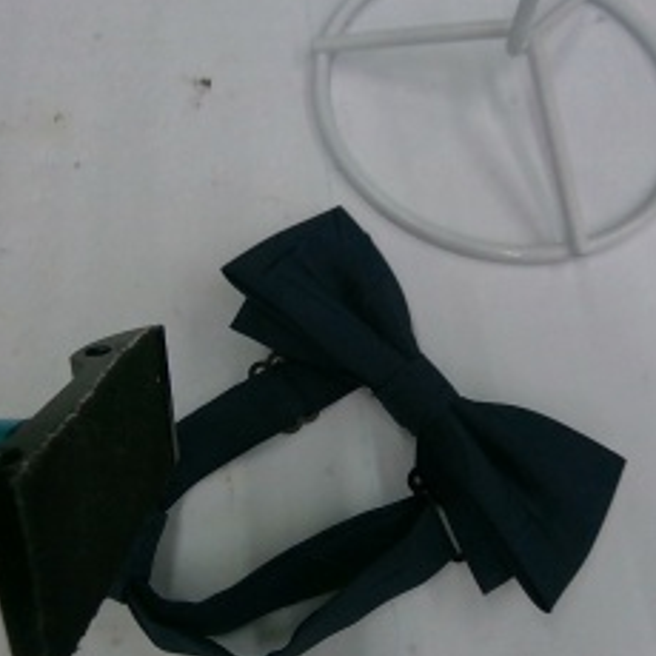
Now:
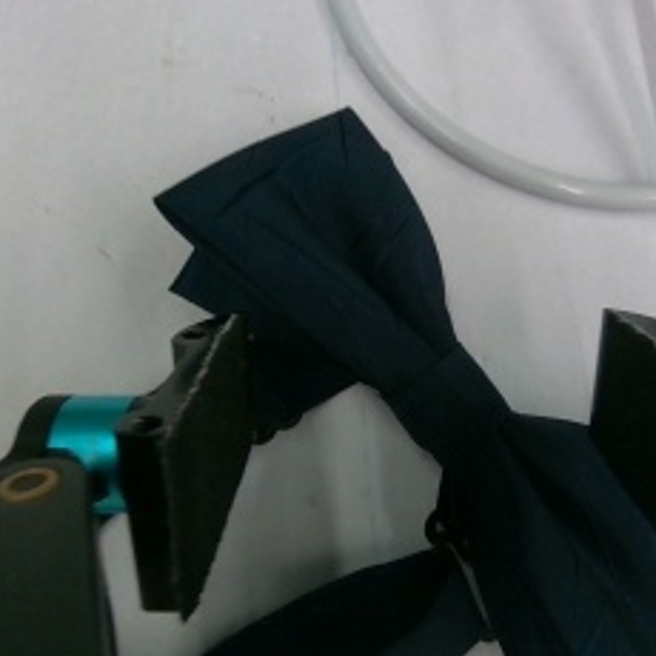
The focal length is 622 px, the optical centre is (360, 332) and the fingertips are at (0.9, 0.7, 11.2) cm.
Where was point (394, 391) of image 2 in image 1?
[379, 388]
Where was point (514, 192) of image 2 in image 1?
[457, 255]
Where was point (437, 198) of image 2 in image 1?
[403, 261]
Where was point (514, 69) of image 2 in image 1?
[452, 174]
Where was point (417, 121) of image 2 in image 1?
[387, 212]
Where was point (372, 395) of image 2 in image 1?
[369, 393]
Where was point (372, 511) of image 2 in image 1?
[371, 476]
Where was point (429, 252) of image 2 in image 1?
[398, 295]
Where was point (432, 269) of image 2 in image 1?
[401, 306]
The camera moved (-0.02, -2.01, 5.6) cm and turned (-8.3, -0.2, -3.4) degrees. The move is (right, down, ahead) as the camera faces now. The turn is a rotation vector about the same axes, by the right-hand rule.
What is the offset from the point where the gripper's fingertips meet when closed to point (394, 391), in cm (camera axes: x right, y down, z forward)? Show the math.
Match in image 1: (379, 388)
Lens distortion: small
With the camera's turn undone = (379, 388) rotated by (8.3, 0.2, 3.4) degrees = (380, 299)
Disparity in y = 299 − 391 = -92 px
Pixels from centre = 299 − 332 = -33 px
Depth = (focal length × move down − pixels from centre × move ahead) ÷ disparity = (622 × (-2.01) − (-33) × 5.6) ÷ (-92) = (-1250.22 − (-184.8)) ÷ (-92) = -1065.42 ÷ (-92) = 11.6 cm
Right of the camera = (x − centre x) × depth ÷ focal length = (394 − 360) × 11.6 ÷ 622 = 0.6 cm
Down from the camera = (y − centre y) × depth ÷ focal length = (391 − 332) × 11.6 ÷ 622 = 1.1 cm
Offset = (right, down, depth) − fingertips = (0.6, 1.1, 11.6) − (0.9, 0.7, 11.2) = (-0.3, 0.4, 0.4) cm
Would the fingertips close on that exact spot? yes
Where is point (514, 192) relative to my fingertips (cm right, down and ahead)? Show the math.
Match in image 1: (457, 255)
Lens distortion: small
With the camera's turn undone = (457, 255) rotated by (8.3, 0.2, 3.4) degrees = (469, 167)
Disparity in x = 469 − 514 = -45 px
Pixels from centre = 469 − 360 = 109 px
Depth = (focal length × move right − pixels from centre × move ahead) ÷ disparity = (622 × (-0.02) − 109 × 5.6) ÷ (-45) = (-12.44 − 610.4) ÷ (-45) = -622.84 ÷ (-45) = 13.8 cm
Right of the camera = (x − centre x) × depth ÷ focal length = (514 − 360) × 13.8 ÷ 622 = 3.4 cm
Down from the camera = (y − centre y) × depth ÷ focal length = (192 − 332) × 13.8 ÷ 622 = -3.1 cm
Offset = (right, down, depth) − fingertips = (3.4, -3.1, 13.8) − (0.9, 0.7, 11.2) = (2.5, -3.8, 2.6) cm
Would the fingertips close on that exact spot? no
